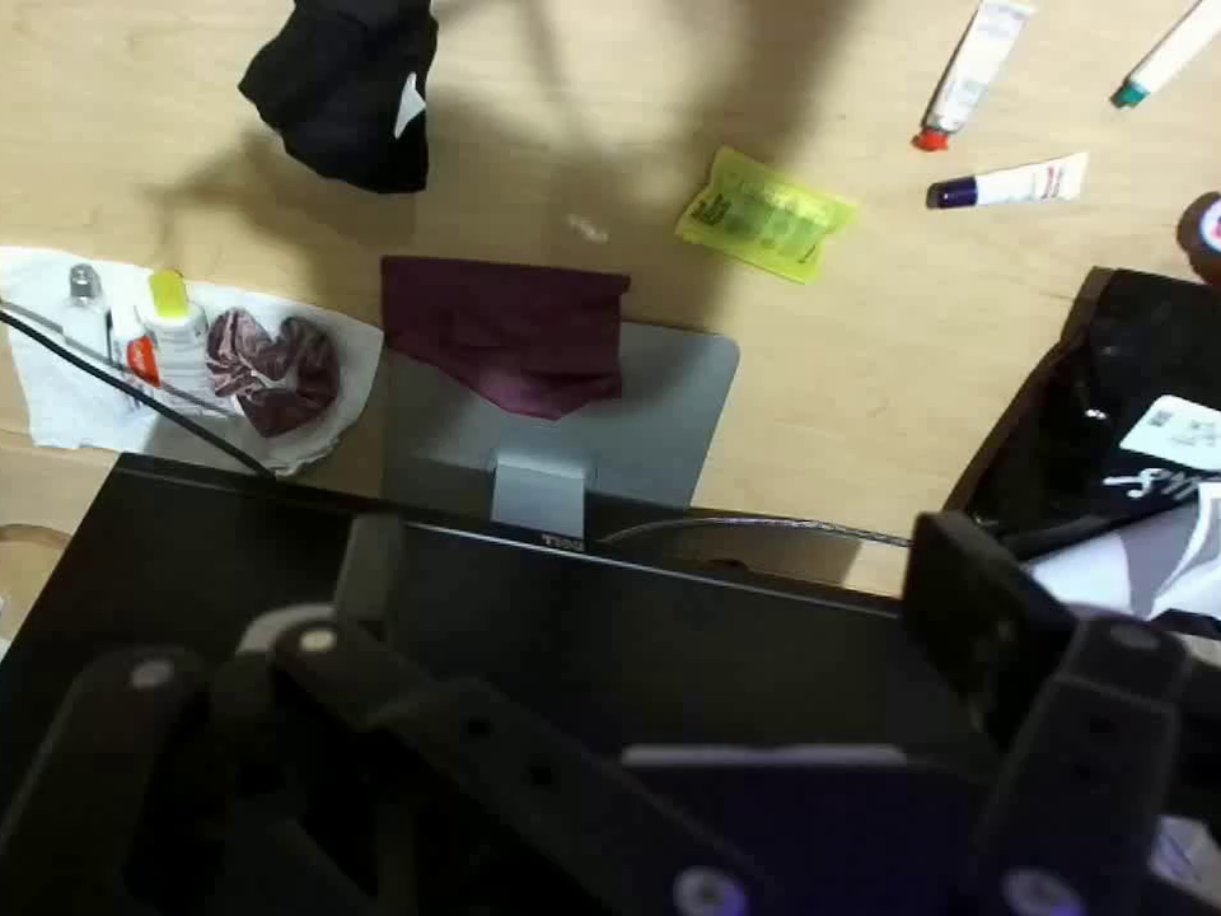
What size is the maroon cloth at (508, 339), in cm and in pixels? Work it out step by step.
Real size: about 16.4 cm
Endpoints: (385, 328), (617, 349)
Apparent size = sqrt((617 - 385)^2 + (349 - 328)^2) = 233 px
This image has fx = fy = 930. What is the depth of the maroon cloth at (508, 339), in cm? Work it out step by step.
Depth = focal length * real size / apparent size = 930 * 16.4 / 233 = 65.5 cm
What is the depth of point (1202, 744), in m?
0.112
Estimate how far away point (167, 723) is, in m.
0.099
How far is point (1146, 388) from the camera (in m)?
0.595
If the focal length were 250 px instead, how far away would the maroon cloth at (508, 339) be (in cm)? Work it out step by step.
Depth = focal length * real size / apparent size = 250 * 16.4 / 233 = 17.6 cm
